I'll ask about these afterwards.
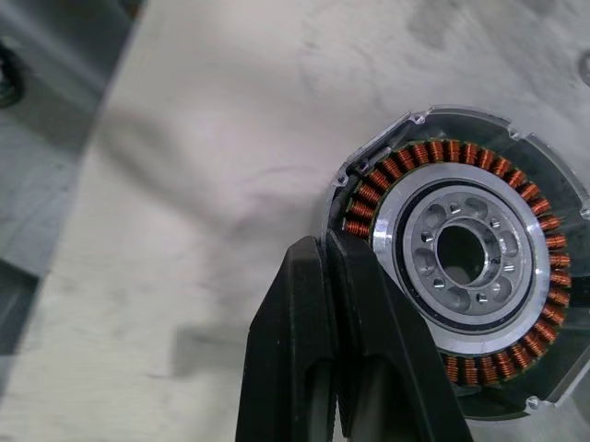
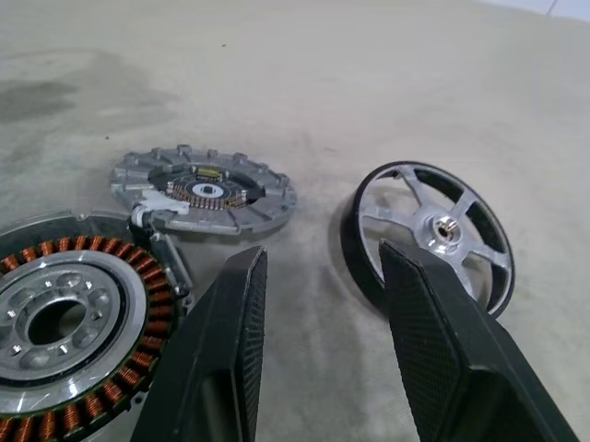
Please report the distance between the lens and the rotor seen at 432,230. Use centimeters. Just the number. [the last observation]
15
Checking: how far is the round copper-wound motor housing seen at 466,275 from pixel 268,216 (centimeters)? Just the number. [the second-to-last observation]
7
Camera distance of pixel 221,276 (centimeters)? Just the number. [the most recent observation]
8
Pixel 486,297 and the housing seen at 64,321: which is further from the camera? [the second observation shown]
pixel 486,297
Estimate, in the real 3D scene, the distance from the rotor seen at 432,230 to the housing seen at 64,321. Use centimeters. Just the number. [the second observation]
14
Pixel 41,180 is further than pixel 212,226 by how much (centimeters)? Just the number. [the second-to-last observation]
67
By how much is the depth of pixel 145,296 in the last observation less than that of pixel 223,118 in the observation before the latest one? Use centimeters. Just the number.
2
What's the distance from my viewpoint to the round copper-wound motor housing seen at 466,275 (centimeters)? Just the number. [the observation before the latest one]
11
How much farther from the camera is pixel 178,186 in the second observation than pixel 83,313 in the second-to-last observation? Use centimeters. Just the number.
5
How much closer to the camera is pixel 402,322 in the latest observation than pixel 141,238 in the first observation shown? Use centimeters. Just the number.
5
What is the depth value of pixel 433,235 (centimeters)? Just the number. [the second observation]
15
